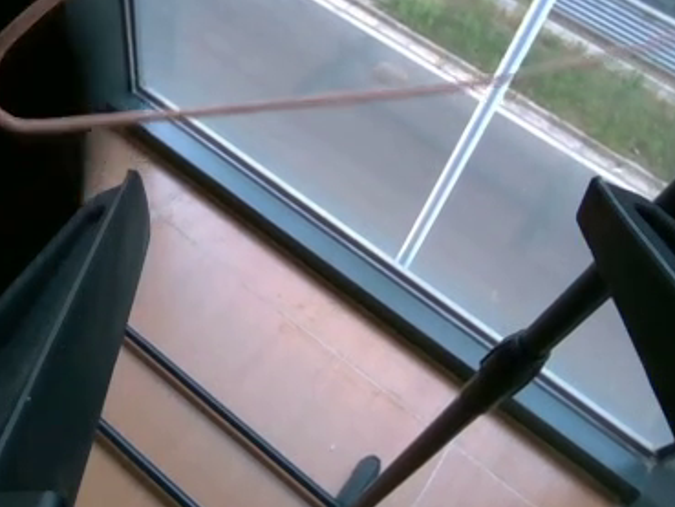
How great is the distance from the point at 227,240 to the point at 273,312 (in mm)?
201

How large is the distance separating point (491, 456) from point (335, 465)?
1.078 ft

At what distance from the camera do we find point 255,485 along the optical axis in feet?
3.542

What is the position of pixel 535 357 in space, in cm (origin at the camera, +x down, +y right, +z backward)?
(6.9, 13.1, -40.0)

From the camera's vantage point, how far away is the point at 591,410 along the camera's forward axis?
130.0 cm

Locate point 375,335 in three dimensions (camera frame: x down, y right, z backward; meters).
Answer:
(0.176, 0.082, -1.293)

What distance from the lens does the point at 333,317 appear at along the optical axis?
1.290 m

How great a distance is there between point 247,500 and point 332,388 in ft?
0.865

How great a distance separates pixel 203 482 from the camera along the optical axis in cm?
106.1

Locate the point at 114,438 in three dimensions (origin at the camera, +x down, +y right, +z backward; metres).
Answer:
(0.328, -0.398, -1.054)

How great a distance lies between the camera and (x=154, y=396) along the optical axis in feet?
3.657

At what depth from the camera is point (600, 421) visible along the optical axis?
129.5 cm

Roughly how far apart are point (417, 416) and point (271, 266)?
1.457 feet

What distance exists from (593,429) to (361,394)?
0.502 meters

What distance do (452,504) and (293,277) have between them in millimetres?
557

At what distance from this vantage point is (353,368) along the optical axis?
4.070ft

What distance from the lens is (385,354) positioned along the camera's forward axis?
50.22 inches

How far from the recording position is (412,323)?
4.265ft
